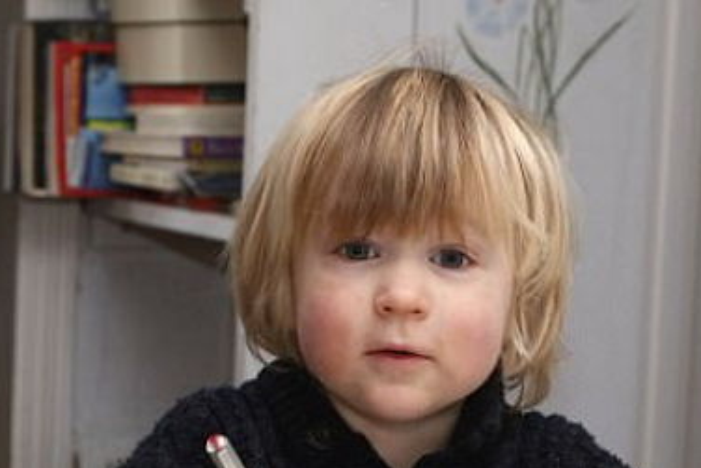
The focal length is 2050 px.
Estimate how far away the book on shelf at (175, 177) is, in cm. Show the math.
Edges: (109, 177), (242, 179)
True span ~ 15.9 cm
Span in pixels = sqrt((242 - 109)**2 + (179 - 177)**2) = 133 px
Depth = focal length * true span / span in pixels = 2050 * 15.9 / 133 = 245.1 cm
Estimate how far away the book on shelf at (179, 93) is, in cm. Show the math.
Edges: (126, 95), (245, 93)
True span ~ 14.3 cm
Span in pixels = sqrt((245 - 126)**2 + (95 - 93)**2) = 119 px
Depth = focal length * true span / span in pixels = 2050 * 14.3 / 119 = 246.3 cm
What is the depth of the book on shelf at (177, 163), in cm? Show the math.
Edges: (113, 162), (242, 165)
True span ~ 15.4 cm
Span in pixels = sqrt((242 - 113)**2 + (165 - 162)**2) = 129 px
Depth = focal length * true span / span in pixels = 2050 * 15.4 / 129 = 244.7 cm
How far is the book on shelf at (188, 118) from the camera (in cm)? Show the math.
Edges: (134, 120), (244, 120)
True span ~ 13.1 cm
Span in pixels = 244 - 134 = 110 px
Depth = focal length * true span / span in pixels = 2050 * 13.1 / 110 = 244.1 cm
